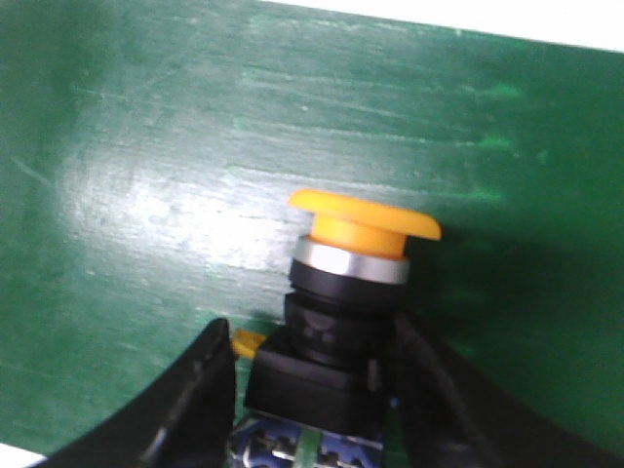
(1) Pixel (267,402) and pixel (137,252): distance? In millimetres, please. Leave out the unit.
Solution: 68
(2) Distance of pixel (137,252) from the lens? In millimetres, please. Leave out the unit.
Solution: 145
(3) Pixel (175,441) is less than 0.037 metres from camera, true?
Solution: no
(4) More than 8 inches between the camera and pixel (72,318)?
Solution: no
